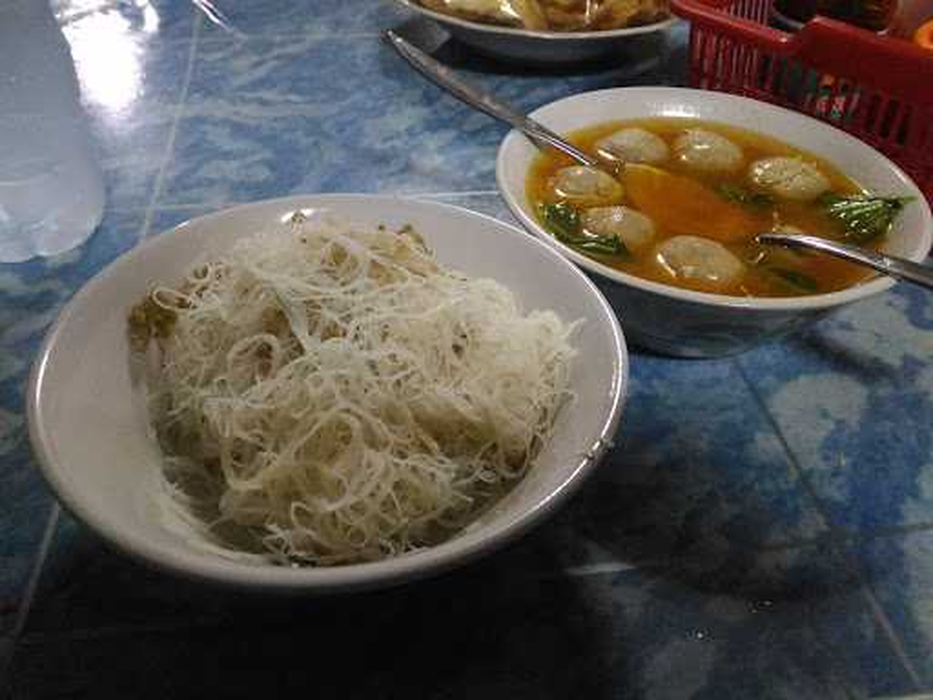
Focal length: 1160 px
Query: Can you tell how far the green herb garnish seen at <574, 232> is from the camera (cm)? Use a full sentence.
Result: From the viewpoint of this photo, the green herb garnish seen at <574, 232> is 45 centimeters away.
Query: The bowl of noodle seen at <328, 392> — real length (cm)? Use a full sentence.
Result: The actual length of the bowl of noodle seen at <328, 392> is close to 18 centimeters.
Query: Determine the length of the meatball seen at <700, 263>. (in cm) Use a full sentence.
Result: The overall length of the meatball seen at <700, 263> works out to 3 centimeters.
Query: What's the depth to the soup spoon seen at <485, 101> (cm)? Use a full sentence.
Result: From the viewpoint of this photo, the soup spoon seen at <485, 101> is 52 centimeters away.
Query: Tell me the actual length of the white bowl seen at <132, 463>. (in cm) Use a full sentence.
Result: At its longest, the white bowl seen at <132, 463> measures roughly 18 centimeters.
